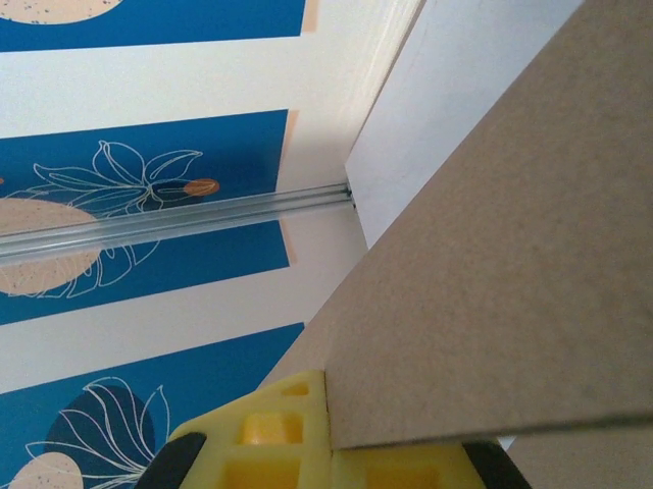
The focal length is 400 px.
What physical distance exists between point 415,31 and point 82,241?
628 millimetres

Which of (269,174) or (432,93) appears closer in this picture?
(432,93)

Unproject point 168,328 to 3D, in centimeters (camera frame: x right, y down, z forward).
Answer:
(-26.9, 14.5, 69.0)

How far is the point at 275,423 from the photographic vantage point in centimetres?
7.2

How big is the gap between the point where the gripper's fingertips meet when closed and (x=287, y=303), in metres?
0.656

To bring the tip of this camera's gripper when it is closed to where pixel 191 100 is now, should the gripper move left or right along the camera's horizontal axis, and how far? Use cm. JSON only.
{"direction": "left", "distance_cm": 16.1}

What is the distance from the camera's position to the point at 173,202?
70.7 centimetres

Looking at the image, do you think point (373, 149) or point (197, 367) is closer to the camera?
point (373, 149)

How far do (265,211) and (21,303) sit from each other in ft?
1.439

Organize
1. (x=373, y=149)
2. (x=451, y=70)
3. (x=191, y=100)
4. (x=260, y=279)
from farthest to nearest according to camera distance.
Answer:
(x=260, y=279)
(x=373, y=149)
(x=191, y=100)
(x=451, y=70)

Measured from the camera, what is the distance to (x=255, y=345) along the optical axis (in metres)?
0.707

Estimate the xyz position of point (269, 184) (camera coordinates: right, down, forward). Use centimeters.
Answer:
(-10.1, -11.0, 74.0)

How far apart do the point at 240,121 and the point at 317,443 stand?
0.532 m

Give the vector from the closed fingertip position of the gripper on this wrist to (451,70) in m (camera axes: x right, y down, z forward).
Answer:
(0.125, -0.206, 0.302)

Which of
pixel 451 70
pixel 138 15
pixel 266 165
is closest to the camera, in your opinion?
pixel 138 15

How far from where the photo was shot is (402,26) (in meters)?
0.452

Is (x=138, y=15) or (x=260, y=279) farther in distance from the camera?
(x=260, y=279)

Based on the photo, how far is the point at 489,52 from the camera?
0.341 metres

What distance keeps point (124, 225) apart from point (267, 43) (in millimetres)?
446

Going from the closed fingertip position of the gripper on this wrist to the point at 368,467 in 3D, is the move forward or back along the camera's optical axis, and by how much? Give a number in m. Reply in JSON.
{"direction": "back", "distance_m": 0.037}

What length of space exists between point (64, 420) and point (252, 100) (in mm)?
565

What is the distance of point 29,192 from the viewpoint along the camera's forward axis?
567 millimetres

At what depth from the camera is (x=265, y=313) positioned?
2.390 ft

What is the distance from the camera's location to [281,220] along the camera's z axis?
793 millimetres

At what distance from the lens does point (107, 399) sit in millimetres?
637

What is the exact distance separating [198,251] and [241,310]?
137 mm

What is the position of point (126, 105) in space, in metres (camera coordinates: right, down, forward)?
(-0.229, -0.161, 0.459)
